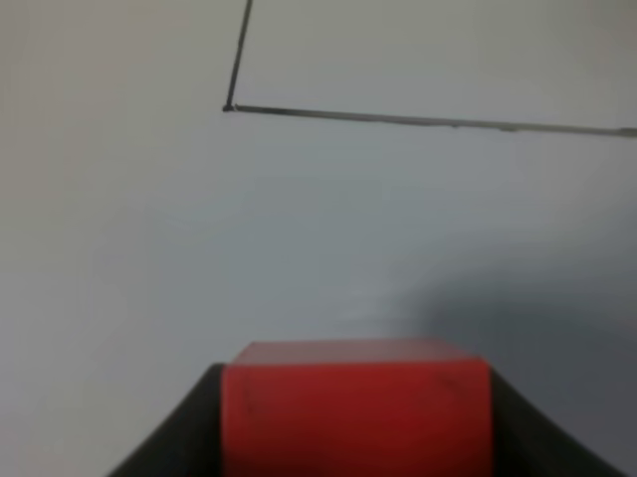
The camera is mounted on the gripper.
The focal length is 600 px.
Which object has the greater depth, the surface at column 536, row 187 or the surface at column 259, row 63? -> The surface at column 259, row 63 is the more distant one.
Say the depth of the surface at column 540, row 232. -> 19.7 centimetres, roughly.
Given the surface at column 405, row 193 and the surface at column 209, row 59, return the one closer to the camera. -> The surface at column 405, row 193, I think.
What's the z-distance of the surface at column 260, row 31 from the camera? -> About 24.5 centimetres.
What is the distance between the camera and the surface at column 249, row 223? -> I'd estimate 23.7 centimetres.
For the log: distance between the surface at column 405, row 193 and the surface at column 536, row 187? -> My estimate is 4.4 centimetres.
